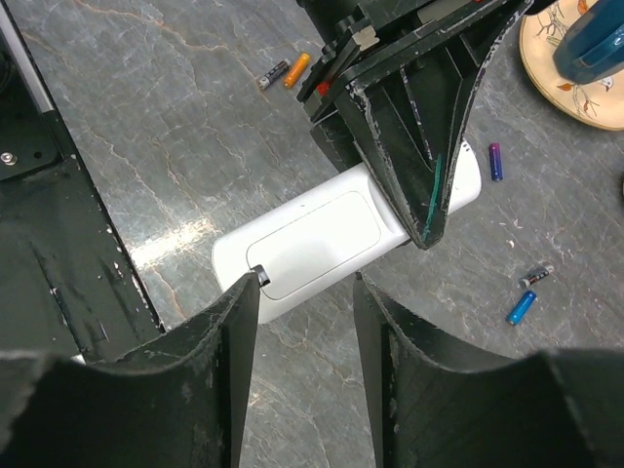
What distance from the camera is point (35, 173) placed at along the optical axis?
1.067 feet

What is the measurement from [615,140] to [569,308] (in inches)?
9.30

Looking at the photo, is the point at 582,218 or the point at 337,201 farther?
the point at 582,218

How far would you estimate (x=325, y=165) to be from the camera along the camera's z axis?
387mm

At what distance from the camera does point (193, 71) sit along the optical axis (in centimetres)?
38.0

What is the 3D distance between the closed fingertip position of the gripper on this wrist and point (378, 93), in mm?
87

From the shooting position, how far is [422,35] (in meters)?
0.155

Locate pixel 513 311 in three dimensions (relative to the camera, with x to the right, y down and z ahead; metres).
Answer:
(0.210, 0.079, 0.391)

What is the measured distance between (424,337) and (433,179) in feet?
0.354

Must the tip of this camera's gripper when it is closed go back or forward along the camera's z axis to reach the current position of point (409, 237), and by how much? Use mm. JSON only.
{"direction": "forward", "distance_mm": 38}

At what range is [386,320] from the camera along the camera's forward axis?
96 millimetres

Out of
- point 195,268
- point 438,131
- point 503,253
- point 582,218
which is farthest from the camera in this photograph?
point 582,218

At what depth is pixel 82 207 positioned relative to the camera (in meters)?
0.328

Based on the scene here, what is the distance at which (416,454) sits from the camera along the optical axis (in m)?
0.073

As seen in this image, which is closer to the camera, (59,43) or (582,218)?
(59,43)

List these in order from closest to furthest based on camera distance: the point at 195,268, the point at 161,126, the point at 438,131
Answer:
the point at 438,131, the point at 195,268, the point at 161,126

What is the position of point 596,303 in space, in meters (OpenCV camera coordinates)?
(0.318, 0.077, 0.420)

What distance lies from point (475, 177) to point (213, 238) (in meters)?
0.233

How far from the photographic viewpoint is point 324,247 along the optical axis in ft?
0.572

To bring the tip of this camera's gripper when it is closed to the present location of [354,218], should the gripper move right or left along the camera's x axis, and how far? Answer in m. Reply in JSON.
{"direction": "right", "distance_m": 0.023}

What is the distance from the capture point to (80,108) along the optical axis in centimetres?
34.8

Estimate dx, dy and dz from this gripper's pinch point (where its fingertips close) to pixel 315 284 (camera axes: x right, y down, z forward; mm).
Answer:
(5, 4, 25)

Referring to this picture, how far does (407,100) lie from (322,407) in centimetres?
27.3

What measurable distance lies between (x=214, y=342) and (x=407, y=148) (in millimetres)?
126

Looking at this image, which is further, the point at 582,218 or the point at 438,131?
the point at 582,218

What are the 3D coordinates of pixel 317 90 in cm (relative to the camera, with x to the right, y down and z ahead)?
(0.3, -6.8, 18.0)

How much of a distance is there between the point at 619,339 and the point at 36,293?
57.7 cm
